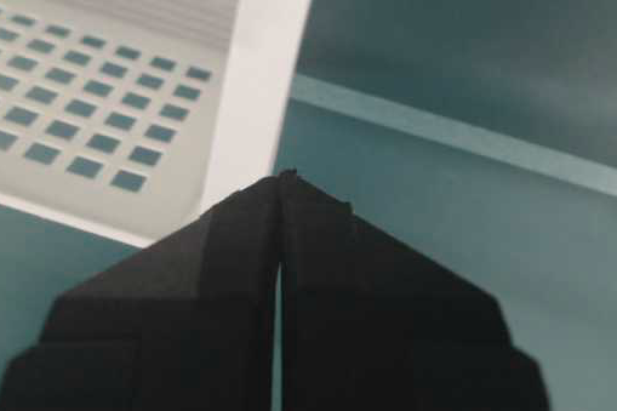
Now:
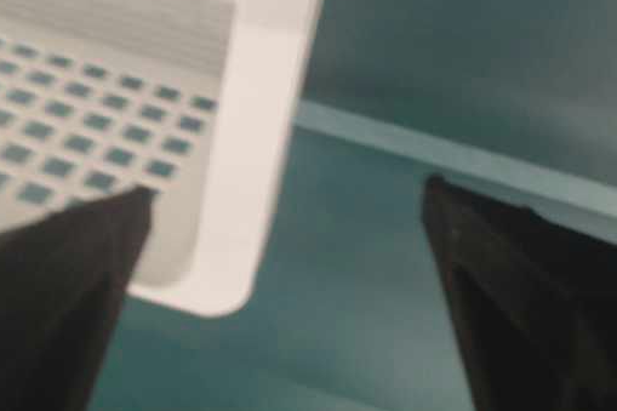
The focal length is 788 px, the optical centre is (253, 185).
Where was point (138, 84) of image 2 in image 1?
[135, 54]
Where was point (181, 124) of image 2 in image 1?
[178, 92]
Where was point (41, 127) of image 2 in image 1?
[43, 93]
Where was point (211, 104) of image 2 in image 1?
[207, 74]
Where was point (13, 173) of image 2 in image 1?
[19, 135]
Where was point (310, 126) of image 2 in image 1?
[302, 98]
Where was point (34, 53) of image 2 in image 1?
[33, 23]
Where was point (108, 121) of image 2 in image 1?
[107, 89]
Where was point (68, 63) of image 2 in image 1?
[67, 33]
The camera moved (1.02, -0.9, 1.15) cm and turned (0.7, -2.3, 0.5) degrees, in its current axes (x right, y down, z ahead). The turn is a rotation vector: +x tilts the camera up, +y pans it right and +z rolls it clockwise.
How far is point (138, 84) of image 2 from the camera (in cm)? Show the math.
Match in image 1: (135, 54)
Lens distortion: small
Without the rotation = (135, 54) rotated by (-0.7, 2.3, -0.5) degrees = (166, 65)
Parallax in x = 166 - 138 = 28 px
Pixels from centre = 166 - 253 = -87 px
Depth = (focal length * move right - pixels from centre * move ahead) / parallax = (788 * 1.02 - (-87) * 1.15) / 28 = (803.76 - (-100.05)) / 28 = 903.81 / 28 = 32.3 cm
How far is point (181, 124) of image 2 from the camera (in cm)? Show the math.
Match in image 1: (178, 92)
Lens distortion: small
Without the rotation = (178, 92) rotated by (-0.7, 2.3, -0.5) degrees = (209, 103)
Parallax in x = 209 - 181 = 28 px
Pixels from centre = 209 - 253 = -44 px
Depth = (focal length * move right - pixels from centre * move ahead) / parallax = (788 * 1.02 - (-44) * 1.15) / 28 = (803.76 - (-50.6)) / 28 = 854.36 / 28 = 30.5 cm
